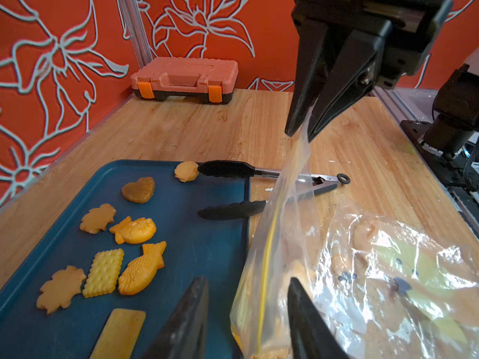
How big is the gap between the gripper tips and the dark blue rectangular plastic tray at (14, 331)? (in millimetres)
280 millimeters
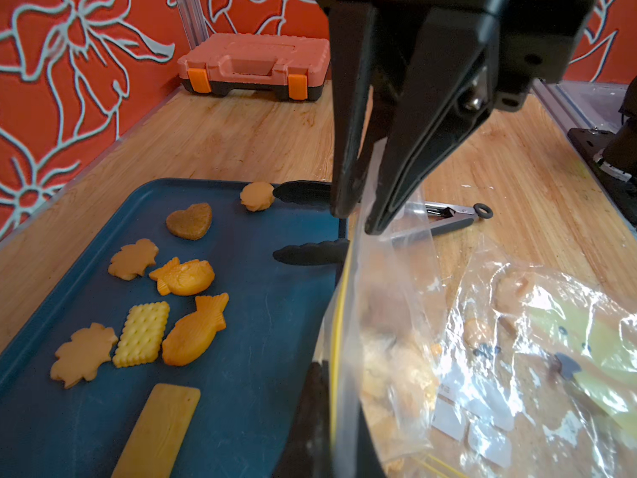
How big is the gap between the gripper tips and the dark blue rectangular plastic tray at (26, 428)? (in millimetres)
260 millimeters
